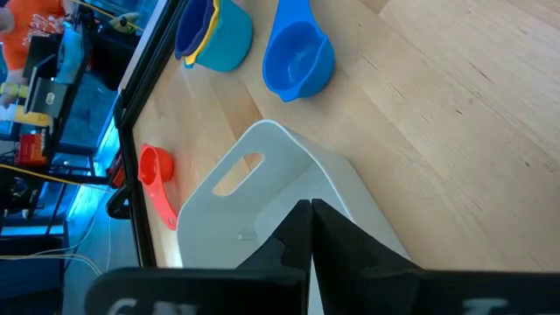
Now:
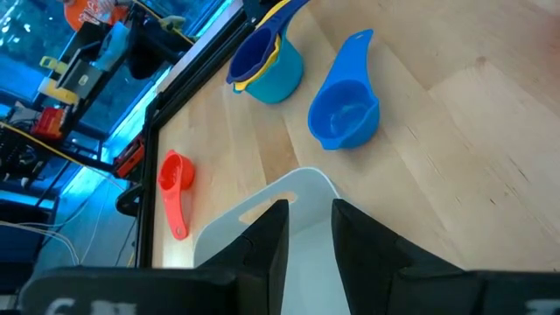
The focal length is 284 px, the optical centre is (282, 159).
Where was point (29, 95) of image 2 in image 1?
[4, 128]
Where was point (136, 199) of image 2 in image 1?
[126, 202]
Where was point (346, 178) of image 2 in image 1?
[314, 126]
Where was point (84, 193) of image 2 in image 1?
[89, 211]
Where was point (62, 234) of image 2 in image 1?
[80, 254]
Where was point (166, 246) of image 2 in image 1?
[164, 240]
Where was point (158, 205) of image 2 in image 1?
[148, 202]
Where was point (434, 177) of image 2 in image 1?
[398, 102]
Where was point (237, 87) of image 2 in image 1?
[187, 62]
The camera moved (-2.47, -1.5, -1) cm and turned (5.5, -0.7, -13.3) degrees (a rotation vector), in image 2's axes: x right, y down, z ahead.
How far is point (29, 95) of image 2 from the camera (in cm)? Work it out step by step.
In image 1: (4, 128)
Lens distortion: small
With the camera's turn undone = (4, 128) rotated by (-5.5, 0.7, 13.3) degrees = (26, 94)
Parallax in x = 26 − 29 = -3 px, too small to triangulate
Depth by eye ≈ 309.3 cm
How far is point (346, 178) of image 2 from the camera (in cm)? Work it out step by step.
In image 1: (314, 126)
Lens distortion: small
With the camera's turn undone = (314, 126) rotated by (-5.5, 0.7, 13.3) degrees = (321, 162)
Parallax in x = 321 − 346 = -25 px
Pixels from centre = 321 − 282 = 39 px
Depth = (focal length × move right − pixels from centre × move ahead) ÷ parallax = (284 × (-2.47) − 39 × (-1)) ÷ (-25) = (-701.48 − (-39)) ÷ (-25) = -662.48 ÷ (-25) = 26.5 cm
